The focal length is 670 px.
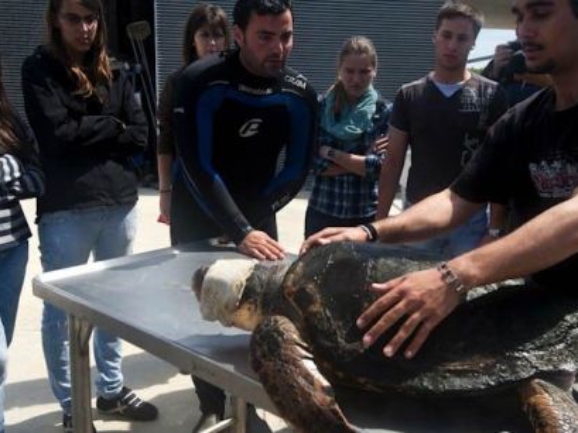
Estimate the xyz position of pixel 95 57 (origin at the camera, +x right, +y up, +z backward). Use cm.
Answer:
(-90, 74, -315)

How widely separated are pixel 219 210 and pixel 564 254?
1535mm

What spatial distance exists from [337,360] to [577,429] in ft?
1.73

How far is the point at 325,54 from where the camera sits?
33.3 ft

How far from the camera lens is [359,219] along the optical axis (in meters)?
4.06

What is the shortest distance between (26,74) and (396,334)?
2229 millimetres

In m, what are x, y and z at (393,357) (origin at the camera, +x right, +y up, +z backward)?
(0.24, -0.32, -1.51)

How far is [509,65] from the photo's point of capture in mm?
3680

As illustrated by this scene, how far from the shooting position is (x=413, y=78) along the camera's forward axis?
416 inches

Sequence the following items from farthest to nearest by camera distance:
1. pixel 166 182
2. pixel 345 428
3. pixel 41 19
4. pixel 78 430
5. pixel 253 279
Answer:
1. pixel 41 19
2. pixel 166 182
3. pixel 78 430
4. pixel 253 279
5. pixel 345 428

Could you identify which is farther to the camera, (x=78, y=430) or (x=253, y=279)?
(x=78, y=430)

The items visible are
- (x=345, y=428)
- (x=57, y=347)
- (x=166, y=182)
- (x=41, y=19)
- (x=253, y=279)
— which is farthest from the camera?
(x=41, y=19)

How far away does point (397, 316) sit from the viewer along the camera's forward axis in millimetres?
1477

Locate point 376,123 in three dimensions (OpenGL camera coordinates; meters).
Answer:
(0.56, 0.59, -4.22)

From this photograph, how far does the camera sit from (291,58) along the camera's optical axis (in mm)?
10044

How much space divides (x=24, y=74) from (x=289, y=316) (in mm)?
1935

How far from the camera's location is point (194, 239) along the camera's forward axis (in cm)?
322

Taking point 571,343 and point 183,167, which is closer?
point 571,343

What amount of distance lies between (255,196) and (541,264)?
1782 mm

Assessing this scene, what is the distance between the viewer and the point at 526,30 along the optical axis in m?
1.73

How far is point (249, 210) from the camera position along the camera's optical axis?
3120mm

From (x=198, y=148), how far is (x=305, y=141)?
1.75 ft
